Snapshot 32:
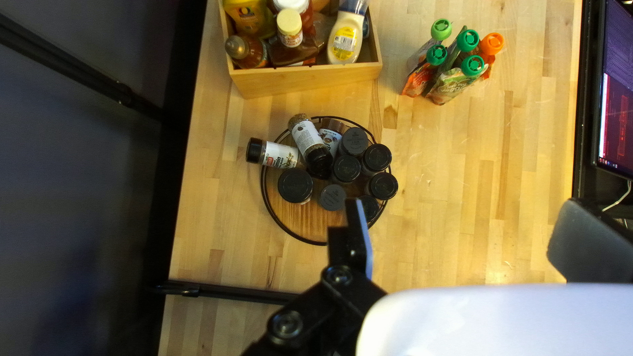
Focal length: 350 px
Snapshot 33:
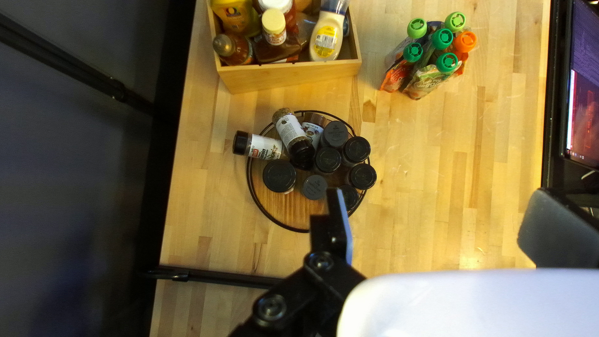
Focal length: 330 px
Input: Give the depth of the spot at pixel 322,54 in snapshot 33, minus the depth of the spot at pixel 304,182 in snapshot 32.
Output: 11.7 cm
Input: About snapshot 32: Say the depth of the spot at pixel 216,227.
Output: 67.8 cm
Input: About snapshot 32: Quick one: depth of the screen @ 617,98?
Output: 70.8 cm
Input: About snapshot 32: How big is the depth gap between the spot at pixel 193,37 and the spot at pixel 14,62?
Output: 46.0 cm
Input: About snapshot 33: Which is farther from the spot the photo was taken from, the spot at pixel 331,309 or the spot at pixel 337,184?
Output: the spot at pixel 337,184
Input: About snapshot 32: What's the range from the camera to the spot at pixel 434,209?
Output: 67.7 cm
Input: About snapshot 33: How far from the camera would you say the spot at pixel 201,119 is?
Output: 69.2 cm
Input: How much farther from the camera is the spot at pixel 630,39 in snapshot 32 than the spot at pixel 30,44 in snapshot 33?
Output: 23.5 cm
